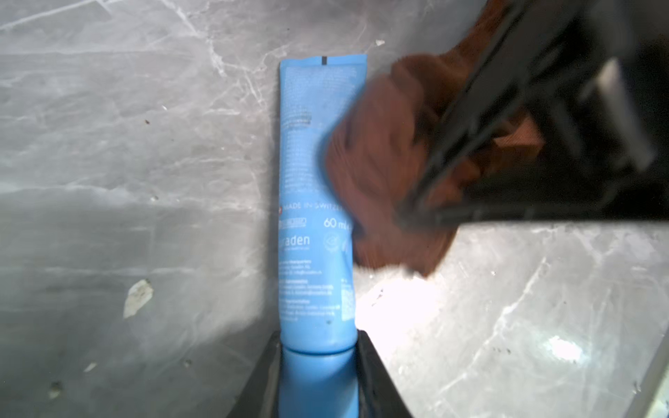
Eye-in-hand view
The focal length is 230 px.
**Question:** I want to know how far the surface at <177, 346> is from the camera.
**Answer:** 9.1 centimeters

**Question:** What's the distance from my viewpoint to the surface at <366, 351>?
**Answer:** 8.1 centimeters

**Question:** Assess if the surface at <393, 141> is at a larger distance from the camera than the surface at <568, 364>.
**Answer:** nope

